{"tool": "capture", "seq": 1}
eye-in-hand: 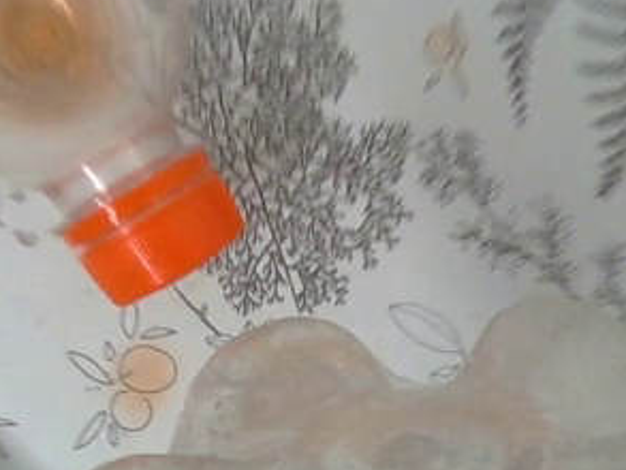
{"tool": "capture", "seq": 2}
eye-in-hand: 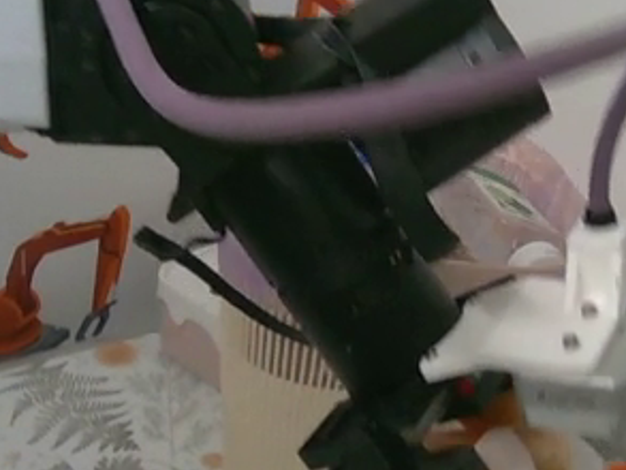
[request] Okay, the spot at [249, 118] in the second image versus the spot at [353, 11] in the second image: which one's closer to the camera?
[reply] The nearer one is the spot at [249, 118] in the second image.
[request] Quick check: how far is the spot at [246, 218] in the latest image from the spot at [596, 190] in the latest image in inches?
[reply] Roughly 4.8in.
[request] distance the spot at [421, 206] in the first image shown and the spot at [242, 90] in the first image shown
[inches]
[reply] approx 2.0in
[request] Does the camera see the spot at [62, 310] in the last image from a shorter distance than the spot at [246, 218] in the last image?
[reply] no
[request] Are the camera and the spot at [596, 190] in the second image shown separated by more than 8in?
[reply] yes
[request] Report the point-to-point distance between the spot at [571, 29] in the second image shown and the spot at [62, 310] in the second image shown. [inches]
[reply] I'd say 23.3in.
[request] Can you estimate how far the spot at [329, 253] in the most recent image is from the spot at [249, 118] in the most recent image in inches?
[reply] Around 2.5in, point to point.
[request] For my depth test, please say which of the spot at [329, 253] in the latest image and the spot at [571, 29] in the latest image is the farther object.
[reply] The spot at [571, 29] in the latest image, by depth.
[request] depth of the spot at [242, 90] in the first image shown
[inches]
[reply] The depth is 7.7in.
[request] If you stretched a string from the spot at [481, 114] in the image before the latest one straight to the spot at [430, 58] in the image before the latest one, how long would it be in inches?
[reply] I'd say 0.7in.
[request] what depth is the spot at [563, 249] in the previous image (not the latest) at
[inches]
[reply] The camera is 8.2in from the spot at [563, 249] in the previous image (not the latest).
